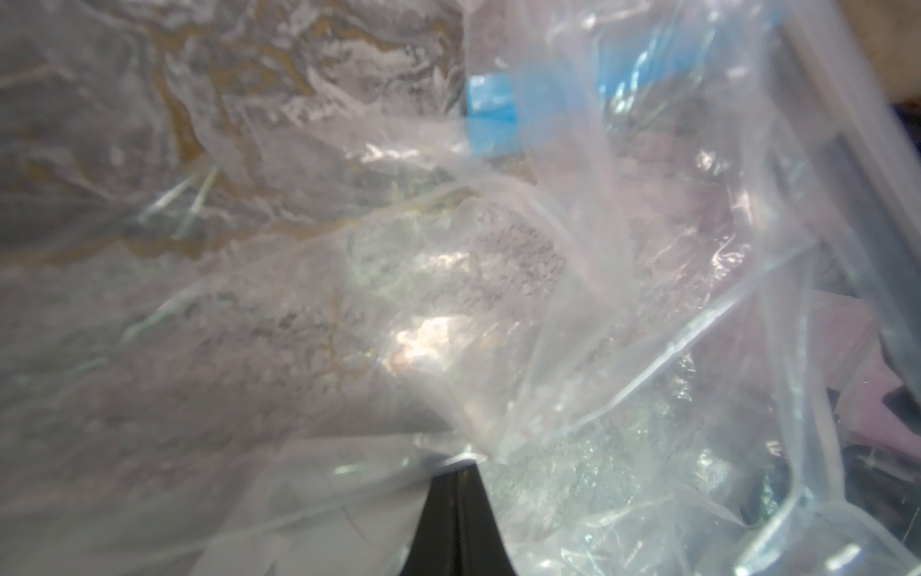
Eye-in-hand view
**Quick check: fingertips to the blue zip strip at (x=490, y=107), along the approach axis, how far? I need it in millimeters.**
23 millimeters

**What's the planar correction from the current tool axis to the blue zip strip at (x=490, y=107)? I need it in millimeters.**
8 millimeters to the right; 88 millimeters up

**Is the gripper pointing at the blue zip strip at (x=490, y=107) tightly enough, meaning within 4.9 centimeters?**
No

